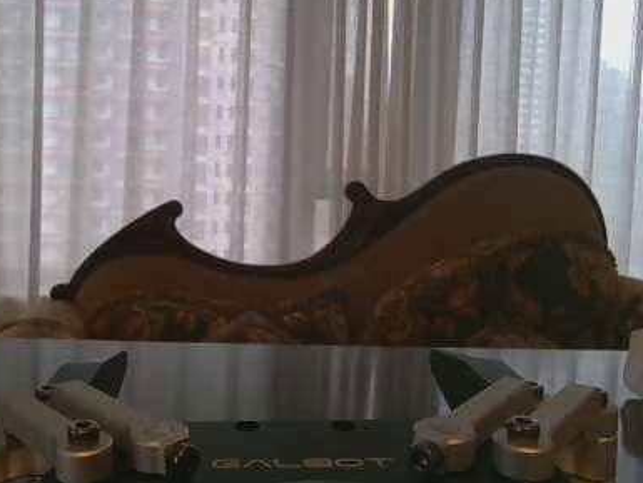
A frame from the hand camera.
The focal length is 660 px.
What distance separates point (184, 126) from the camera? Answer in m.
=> 2.43
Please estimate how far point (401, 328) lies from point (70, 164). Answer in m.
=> 1.39
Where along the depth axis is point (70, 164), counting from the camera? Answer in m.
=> 2.37
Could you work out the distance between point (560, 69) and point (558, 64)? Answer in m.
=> 0.02
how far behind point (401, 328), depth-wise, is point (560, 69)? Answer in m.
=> 0.99
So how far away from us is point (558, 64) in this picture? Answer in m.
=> 2.73
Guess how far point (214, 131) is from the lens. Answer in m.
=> 2.46
